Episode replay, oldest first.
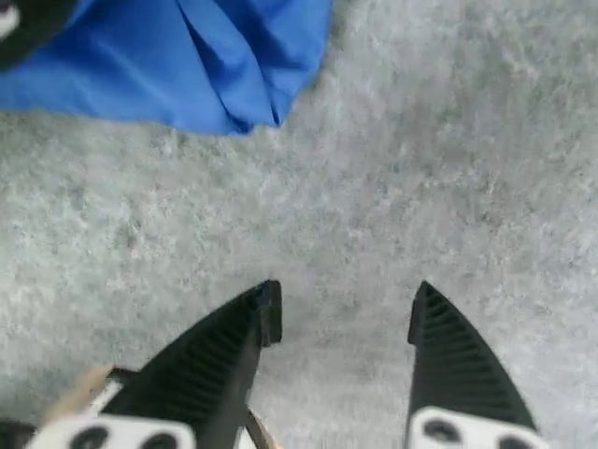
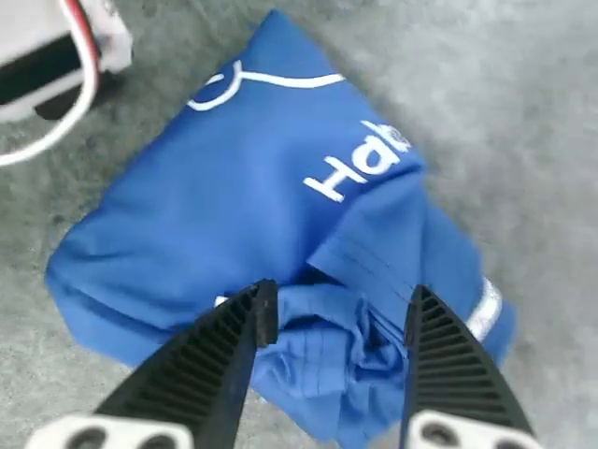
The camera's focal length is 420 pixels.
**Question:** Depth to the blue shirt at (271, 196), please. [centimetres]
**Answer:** 18.0

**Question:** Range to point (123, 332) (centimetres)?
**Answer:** 17.5

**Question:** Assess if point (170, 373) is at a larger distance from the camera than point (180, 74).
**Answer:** no

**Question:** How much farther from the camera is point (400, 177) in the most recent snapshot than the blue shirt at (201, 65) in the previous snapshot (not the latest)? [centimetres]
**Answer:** 4.3

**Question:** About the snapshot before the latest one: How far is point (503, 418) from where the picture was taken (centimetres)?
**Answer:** 7.6

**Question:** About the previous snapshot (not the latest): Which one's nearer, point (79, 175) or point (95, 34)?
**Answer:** point (95, 34)

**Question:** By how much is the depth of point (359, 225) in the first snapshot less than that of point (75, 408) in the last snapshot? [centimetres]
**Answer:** 3.1

